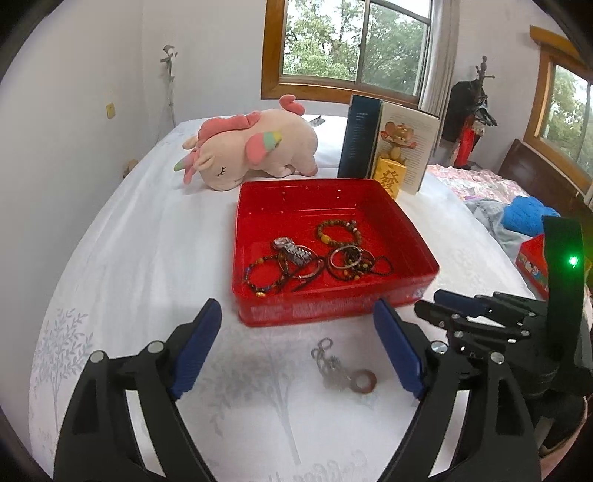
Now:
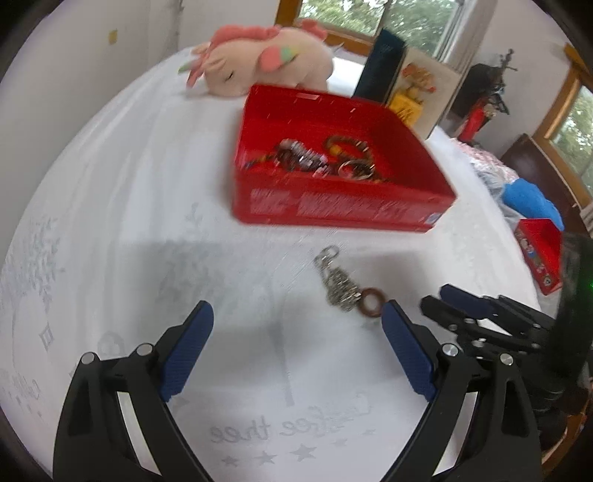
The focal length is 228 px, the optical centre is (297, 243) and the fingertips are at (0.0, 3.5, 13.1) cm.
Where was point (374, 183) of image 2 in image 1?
[357, 281]
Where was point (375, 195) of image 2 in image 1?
[358, 293]
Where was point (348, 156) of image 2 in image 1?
[338, 243]
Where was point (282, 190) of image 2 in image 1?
[275, 305]
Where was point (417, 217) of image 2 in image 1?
[403, 295]
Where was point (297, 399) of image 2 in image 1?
[303, 459]
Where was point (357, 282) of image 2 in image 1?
[349, 366]
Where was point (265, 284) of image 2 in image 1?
[271, 377]
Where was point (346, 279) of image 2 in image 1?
[340, 365]
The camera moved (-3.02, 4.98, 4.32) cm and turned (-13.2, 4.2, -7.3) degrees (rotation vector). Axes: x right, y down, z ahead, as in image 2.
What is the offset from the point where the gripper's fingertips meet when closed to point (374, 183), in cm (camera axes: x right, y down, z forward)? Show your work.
Same point in image 1: (357, 281)
Lens distortion: too large to triangulate
Depth ≈ 18.7 cm
Right of the camera ≈ 6.8 cm
Down from the camera ≈ -5.3 cm
From the fingertips = (right, down, depth) − fingertips = (6.8, -5.3, 18.7) − (0.0, 3.5, 13.1) = (6.8, -8.8, 5.6) cm
Between the fingers? no
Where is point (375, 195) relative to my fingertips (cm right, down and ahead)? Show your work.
Same point in image 1: (358, 293)
Lens distortion: too large to triangulate
Depth ≈ 20.0 cm
Right of the camera ≈ 7.2 cm
Down from the camera ≈ -4.5 cm
From the fingertips = (right, down, depth) − fingertips = (7.2, -4.5, 20.0) − (0.0, 3.5, 13.1) = (7.2, -8.0, 6.9) cm
Between the fingers? no
